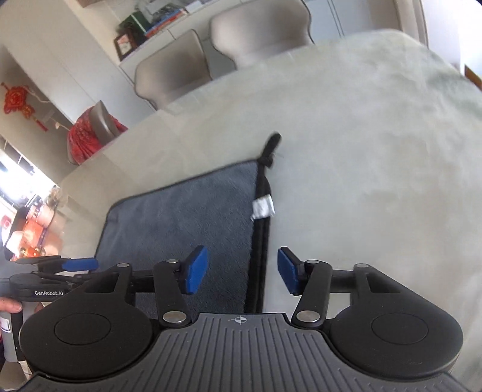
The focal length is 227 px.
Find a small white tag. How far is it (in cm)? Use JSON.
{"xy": [262, 208], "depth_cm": 20.4}
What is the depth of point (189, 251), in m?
0.215
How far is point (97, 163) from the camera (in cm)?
63.0
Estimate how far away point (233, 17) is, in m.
0.774
